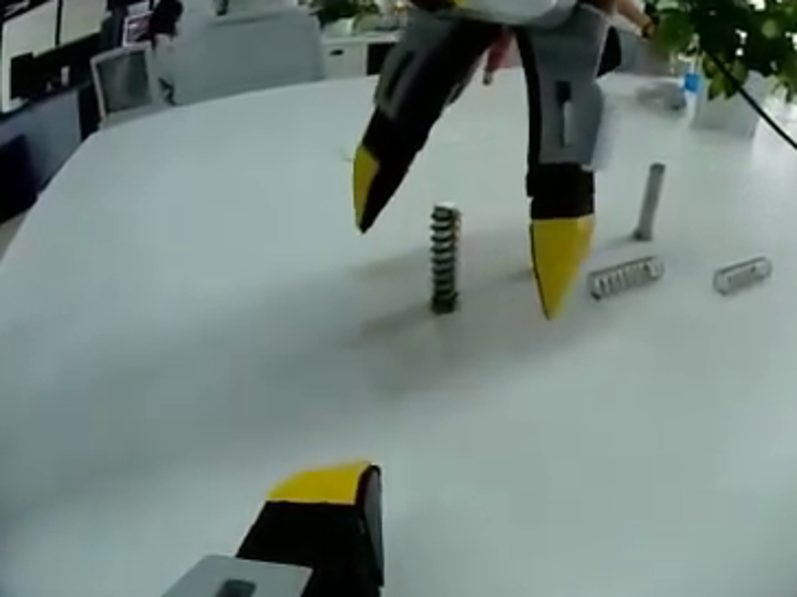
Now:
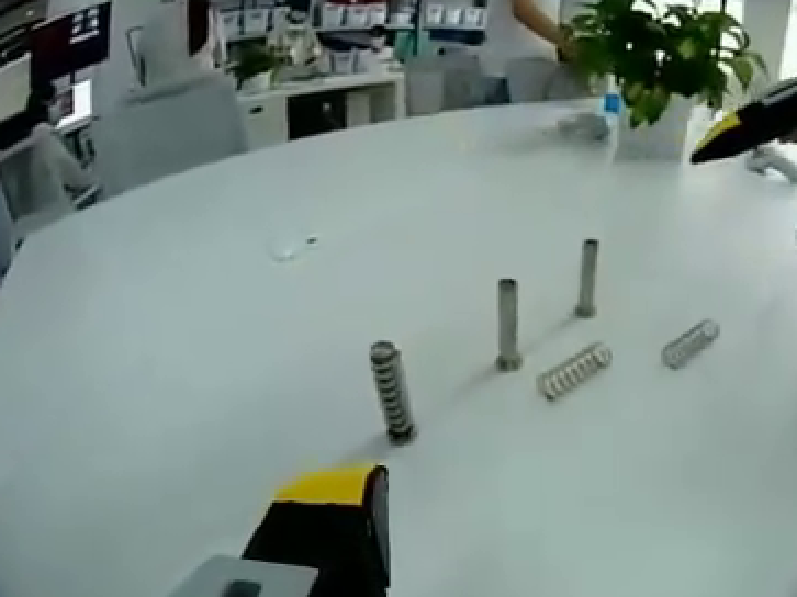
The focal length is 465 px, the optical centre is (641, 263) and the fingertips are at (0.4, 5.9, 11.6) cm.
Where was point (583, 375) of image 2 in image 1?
[633, 282]
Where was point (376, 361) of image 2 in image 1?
[437, 219]
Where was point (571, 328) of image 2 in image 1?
[628, 246]
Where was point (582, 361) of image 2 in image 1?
[635, 267]
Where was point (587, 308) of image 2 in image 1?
[645, 233]
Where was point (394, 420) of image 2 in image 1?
[441, 285]
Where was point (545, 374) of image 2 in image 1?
[596, 272]
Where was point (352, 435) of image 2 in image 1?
[393, 309]
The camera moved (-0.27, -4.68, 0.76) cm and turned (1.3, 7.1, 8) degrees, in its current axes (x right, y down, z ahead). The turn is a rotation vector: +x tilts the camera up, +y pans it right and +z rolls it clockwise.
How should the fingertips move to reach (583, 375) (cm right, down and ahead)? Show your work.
In image 1: (633, 282)
Lens distortion: small
Without the rotation = (633, 282) rotated by (-1.3, -7.1, -8) degrees = (579, 298)
Parallax in y = 298 - 375 = -77 px
Pixels from centre = 298 - 263 = 35 px
Depth = (focal length · move down - pixels from centre · move ahead) / parallax = (465 · (-4.68) - 35 · 0.76) / (-77) = (-2176.2 - 26.6) / (-77) = -2202.8 / (-77) = 28.6 cm
Right of the camera ≈ -3.6 cm
Down from the camera ≈ 7.1 cm
Offset = (right, down, depth) - fingertips = (-3.6, 7.1, 28.6) - (0.4, 5.9, 11.6) = (-4.0, 1.2, 17.0) cm
Between the fingers? no
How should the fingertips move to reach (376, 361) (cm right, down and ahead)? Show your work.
In image 1: (437, 219)
Lens distortion: too large to triangulate
Depth ≈ 18.4 cm
Right of the camera ≈ -12.1 cm
Down from the camera ≈ 4.4 cm
Offset = (right, down, depth) - fingertips = (-12.1, 4.4, 18.4) - (0.4, 5.9, 11.6) = (-12.5, -1.5, 6.8) cm
Between the fingers? no
